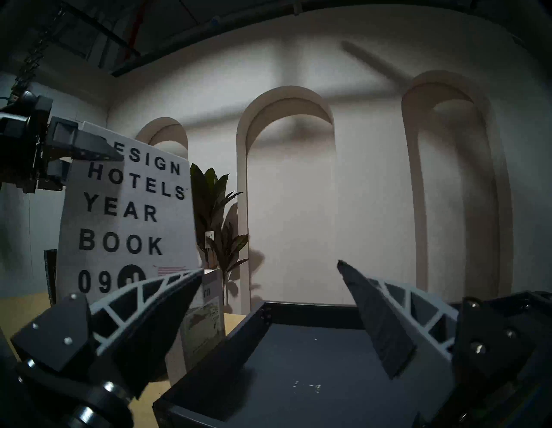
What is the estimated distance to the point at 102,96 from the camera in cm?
204.5

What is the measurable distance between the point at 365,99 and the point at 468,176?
0.999 m

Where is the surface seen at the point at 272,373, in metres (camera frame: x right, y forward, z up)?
(-0.001, 0.322, -0.263)

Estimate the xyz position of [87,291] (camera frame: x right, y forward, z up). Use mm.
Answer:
(-168, 162, -69)

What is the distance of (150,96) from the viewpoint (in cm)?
203.0

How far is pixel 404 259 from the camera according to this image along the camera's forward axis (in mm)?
1341

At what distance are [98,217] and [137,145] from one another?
0.381 ft

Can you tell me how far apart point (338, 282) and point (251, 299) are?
0.769 m

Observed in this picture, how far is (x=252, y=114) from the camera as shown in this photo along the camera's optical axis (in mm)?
1843

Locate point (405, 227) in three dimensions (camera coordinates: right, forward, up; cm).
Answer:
(89.1, 134.9, -8.9)

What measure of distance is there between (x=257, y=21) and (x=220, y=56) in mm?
519

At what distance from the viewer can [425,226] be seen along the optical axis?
1.479m

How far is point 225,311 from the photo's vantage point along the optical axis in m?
1.691

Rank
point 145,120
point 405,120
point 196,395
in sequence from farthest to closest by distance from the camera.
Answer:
point 145,120 > point 405,120 > point 196,395

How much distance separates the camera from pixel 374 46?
1.444 m

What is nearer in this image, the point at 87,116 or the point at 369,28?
the point at 369,28

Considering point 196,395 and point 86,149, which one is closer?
point 86,149

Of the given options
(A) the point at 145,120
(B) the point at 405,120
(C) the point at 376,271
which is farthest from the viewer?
(A) the point at 145,120

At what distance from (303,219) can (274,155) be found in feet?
2.016

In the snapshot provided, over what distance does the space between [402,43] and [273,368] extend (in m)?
2.202

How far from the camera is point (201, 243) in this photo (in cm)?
158.9

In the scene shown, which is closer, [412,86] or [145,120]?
[412,86]

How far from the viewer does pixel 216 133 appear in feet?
5.836
